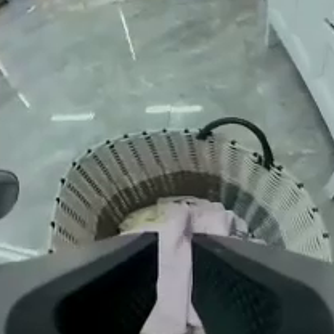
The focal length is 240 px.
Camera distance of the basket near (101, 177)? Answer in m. approximately 0.500 m
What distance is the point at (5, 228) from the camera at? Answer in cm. approximately 89.3 cm
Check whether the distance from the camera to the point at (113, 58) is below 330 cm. yes
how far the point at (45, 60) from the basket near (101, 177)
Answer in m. approximately 1.702 m
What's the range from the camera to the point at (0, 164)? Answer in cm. approximately 110.4 cm
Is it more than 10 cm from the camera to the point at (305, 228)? yes
